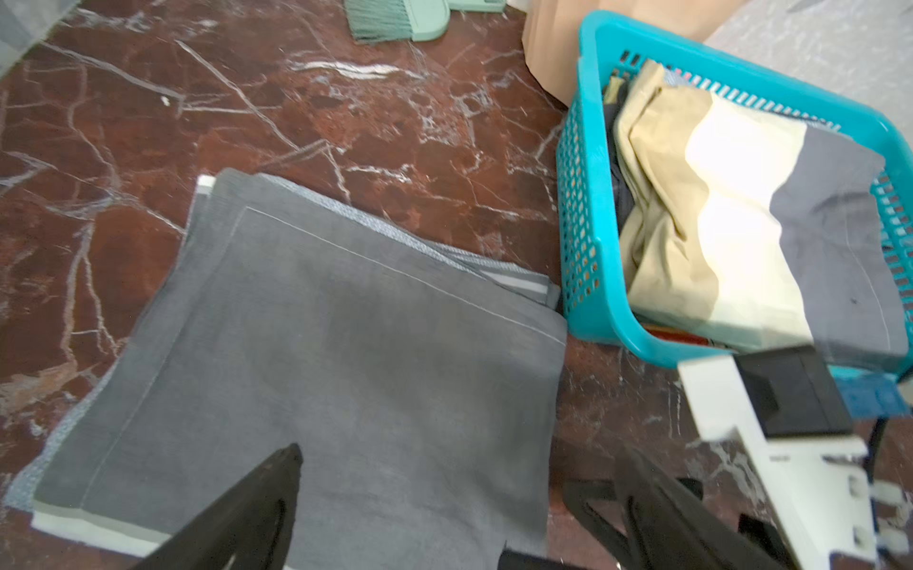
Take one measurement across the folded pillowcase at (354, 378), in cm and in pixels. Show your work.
Actual size ≈ 29.4 cm
Edge pixels: (120, 356), (556, 398)
Size in pixels = √((556 − 120)² + (398 − 356)²) = 438 px
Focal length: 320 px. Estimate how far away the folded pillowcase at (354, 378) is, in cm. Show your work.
Distance from the camera = focal length × actual size ÷ size in pixels = 320 × 29.4 ÷ 438 = 21.5 cm
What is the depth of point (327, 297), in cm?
23.6
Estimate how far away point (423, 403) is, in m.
0.23
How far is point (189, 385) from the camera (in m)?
0.20
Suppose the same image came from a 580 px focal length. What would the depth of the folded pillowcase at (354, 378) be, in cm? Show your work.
Distance from the camera = focal length × actual size ÷ size in pixels = 580 × 29.4 ÷ 438 = 38.9 cm
